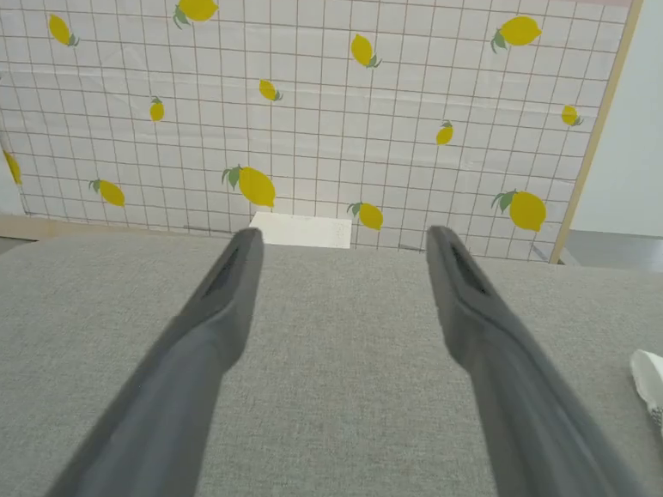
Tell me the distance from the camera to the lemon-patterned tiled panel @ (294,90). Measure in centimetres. 82.2 cm.
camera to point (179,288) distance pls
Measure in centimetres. 36.0 cm.
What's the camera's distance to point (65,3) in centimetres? 75.3 cm.
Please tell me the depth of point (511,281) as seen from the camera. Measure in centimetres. 39.7 cm.
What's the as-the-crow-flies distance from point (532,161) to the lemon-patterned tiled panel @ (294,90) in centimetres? 51.1 cm.
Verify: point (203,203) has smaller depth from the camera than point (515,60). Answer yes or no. No.
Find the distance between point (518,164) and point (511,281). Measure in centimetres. 56.1 cm.
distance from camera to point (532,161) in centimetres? 86.6 cm.
